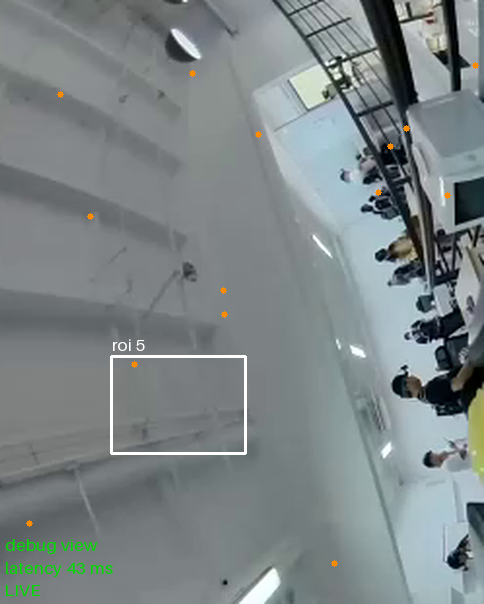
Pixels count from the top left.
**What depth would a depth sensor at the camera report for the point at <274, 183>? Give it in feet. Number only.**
13.3

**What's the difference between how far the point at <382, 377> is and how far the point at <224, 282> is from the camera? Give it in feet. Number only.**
4.5

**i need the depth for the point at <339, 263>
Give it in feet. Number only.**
21.9

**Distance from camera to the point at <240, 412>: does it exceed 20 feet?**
No

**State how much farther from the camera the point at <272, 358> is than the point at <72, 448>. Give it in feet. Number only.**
5.0

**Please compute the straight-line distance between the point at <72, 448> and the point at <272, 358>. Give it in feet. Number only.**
7.1

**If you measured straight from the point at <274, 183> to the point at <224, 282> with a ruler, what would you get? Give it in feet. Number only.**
4.7

